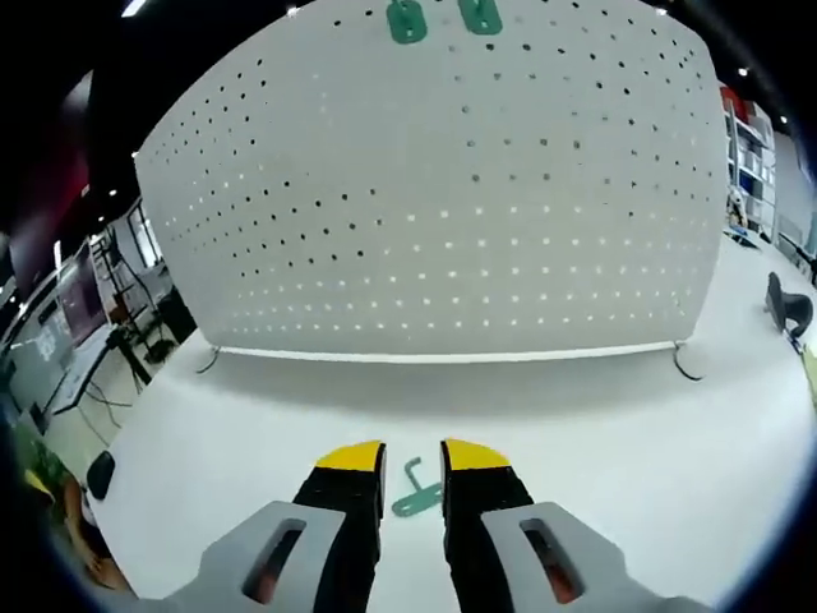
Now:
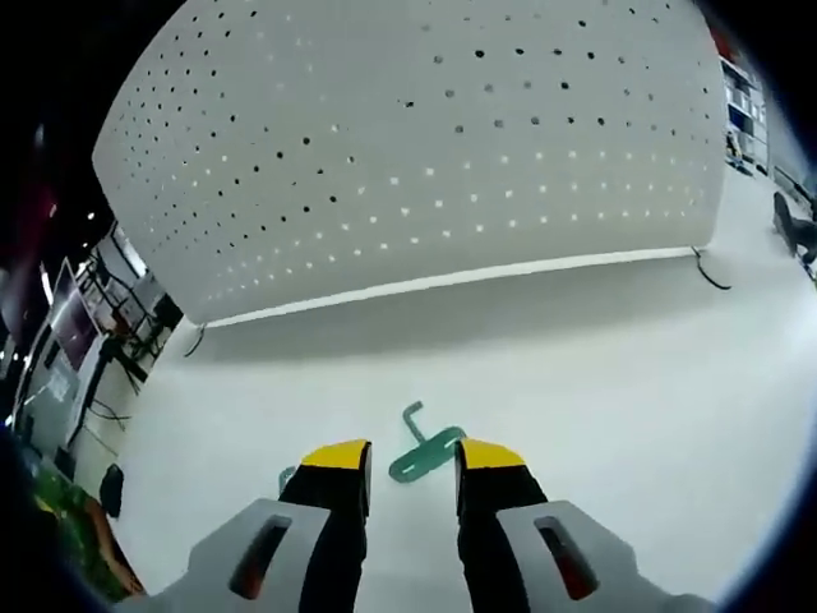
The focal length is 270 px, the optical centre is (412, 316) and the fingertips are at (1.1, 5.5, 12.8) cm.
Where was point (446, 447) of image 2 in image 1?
[438, 494]
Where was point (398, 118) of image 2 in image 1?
[426, 189]
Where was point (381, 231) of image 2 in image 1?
[398, 291]
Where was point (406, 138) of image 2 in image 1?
[432, 213]
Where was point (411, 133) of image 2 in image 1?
[436, 206]
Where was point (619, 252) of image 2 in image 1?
[605, 347]
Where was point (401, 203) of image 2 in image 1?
[419, 269]
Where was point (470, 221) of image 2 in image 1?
[477, 295]
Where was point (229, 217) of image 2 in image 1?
[259, 246]
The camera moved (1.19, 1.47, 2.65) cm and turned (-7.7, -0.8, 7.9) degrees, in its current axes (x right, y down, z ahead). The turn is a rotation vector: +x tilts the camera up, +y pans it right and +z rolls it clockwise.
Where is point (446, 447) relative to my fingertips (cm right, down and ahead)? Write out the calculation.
Match in image 1: (438, 494)
Lens distortion: too large to triangulate
Depth: about 12.7 cm
Right of the camera: about 1.7 cm
Down from the camera: about 6.8 cm
Offset = (right, down, depth) - fingertips = (1.7, 6.8, 12.7) - (1.1, 5.5, 12.8) = (0.6, 1.3, -0.1) cm
Between the fingers? maybe
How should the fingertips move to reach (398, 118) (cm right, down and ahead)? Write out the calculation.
Match in image 1: (426, 189)
Lens distortion: too large to triangulate
Depth: about 13.8 cm
Right of the camera: about -0.9 cm
Down from the camera: about -12.6 cm
Offset = (right, down, depth) - fingertips = (-0.9, -12.6, 13.8) - (1.1, 5.5, 12.8) = (-2.0, -18.1, 1.0) cm
Between the fingers? no
